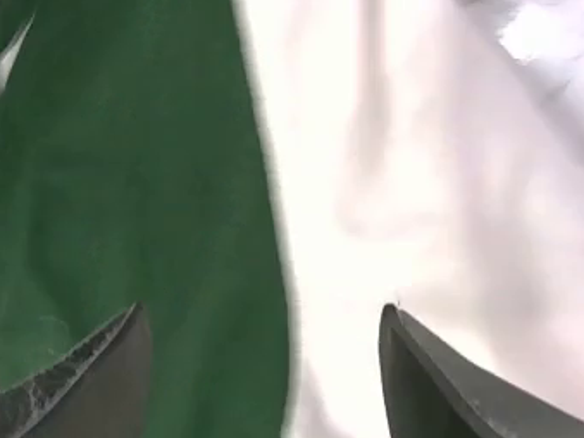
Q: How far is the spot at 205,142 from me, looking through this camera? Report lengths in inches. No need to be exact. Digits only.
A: 10
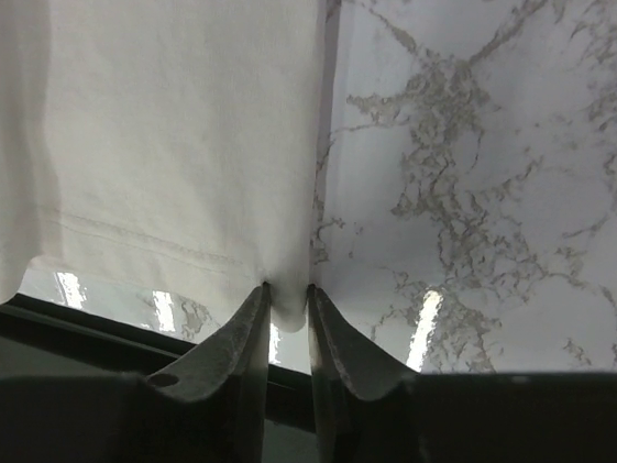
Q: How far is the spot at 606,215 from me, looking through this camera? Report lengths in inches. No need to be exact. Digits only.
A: 4
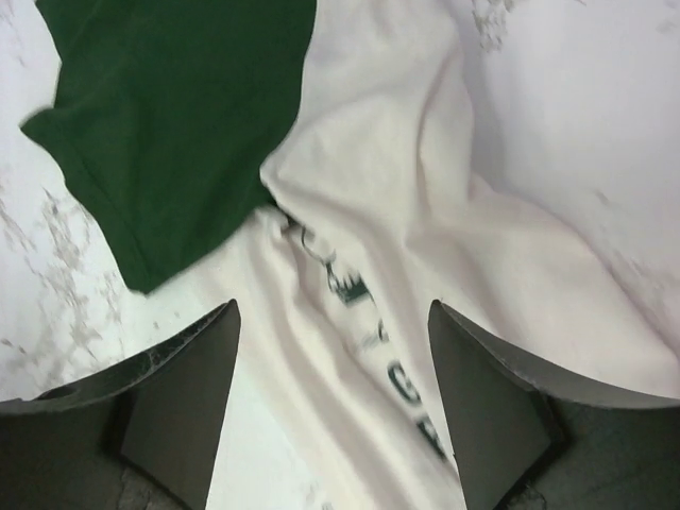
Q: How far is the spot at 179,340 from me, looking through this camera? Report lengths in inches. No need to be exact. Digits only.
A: 4
